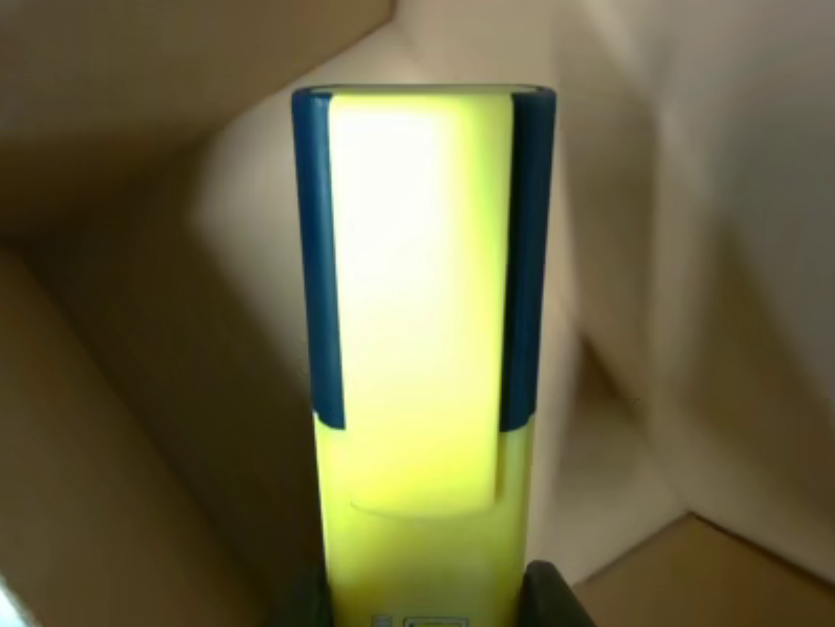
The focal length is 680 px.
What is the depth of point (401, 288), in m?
0.07
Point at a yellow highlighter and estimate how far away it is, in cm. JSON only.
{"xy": [422, 156], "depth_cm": 6.1}
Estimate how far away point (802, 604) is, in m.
0.16
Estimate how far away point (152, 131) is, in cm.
17.5
